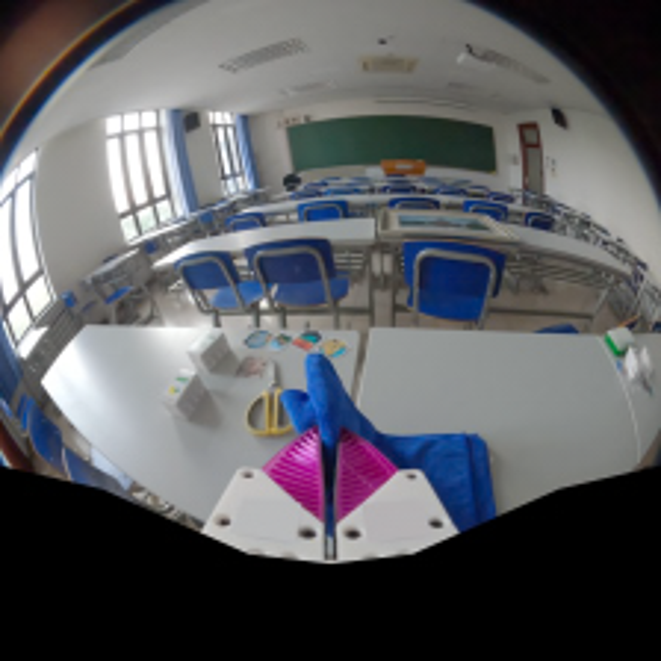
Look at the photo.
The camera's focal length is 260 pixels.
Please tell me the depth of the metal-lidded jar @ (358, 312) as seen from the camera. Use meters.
can't see any metal-lidded jar
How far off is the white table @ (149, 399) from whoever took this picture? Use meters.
0.40
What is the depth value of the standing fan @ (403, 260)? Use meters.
no standing fan visible
